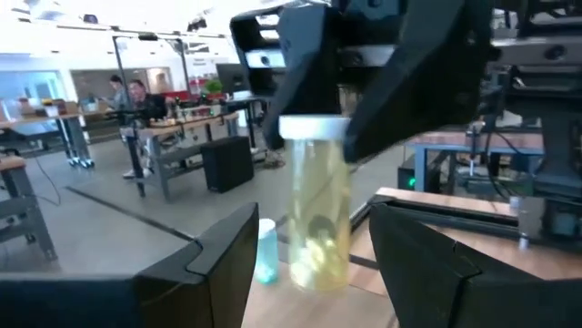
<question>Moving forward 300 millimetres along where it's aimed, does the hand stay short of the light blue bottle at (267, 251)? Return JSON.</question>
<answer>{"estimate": false}</answer>
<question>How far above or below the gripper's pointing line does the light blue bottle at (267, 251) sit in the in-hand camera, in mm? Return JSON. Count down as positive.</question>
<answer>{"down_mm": 126}</answer>
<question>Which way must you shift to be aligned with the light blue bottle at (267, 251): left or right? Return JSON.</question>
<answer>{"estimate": "left"}</answer>
